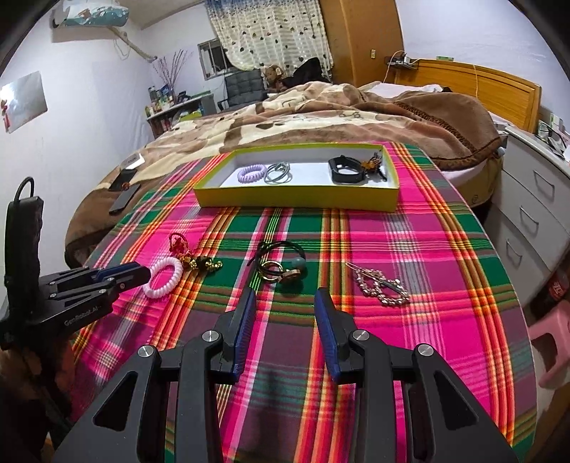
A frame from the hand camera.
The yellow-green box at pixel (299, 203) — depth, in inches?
10.6 in
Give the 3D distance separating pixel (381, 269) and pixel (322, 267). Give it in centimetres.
5.4 cm
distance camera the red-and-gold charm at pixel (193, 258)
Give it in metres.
0.235 m
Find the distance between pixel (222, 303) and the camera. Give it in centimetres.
18.6 cm
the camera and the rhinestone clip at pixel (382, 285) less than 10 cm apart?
no
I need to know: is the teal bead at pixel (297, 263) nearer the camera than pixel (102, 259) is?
yes
